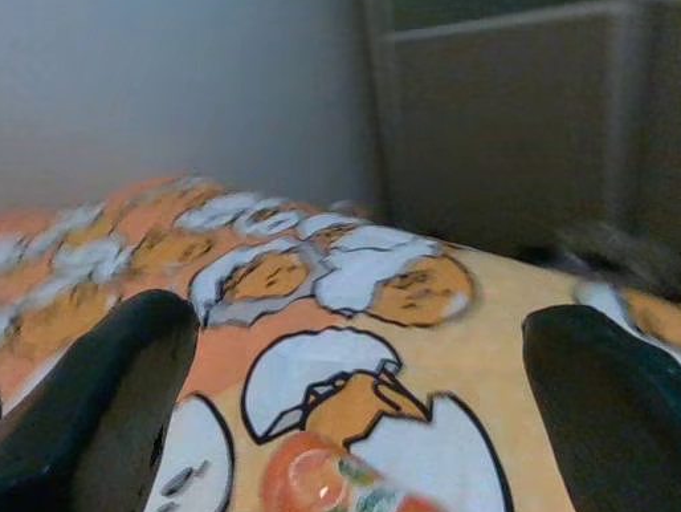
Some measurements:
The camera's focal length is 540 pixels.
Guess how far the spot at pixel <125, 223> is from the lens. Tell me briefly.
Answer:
The depth of the spot at pixel <125, 223> is 82.6 centimetres.
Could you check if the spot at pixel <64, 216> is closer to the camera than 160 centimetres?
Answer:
yep
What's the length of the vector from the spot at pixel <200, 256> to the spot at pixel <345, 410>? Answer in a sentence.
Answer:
The vector from the spot at pixel <200, 256> to the spot at pixel <345, 410> has a length of 35.2 centimetres.
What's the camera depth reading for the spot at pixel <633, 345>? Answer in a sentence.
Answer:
The distance between the lens and the spot at pixel <633, 345> is 8.1 centimetres.
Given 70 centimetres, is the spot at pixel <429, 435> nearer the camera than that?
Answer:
yep
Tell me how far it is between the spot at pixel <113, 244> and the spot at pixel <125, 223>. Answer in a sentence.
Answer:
The distance from the spot at pixel <113, 244> to the spot at pixel <125, 223> is 7.8 centimetres.
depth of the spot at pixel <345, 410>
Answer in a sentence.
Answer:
The camera sees the spot at pixel <345, 410> at a depth of 37.3 centimetres.
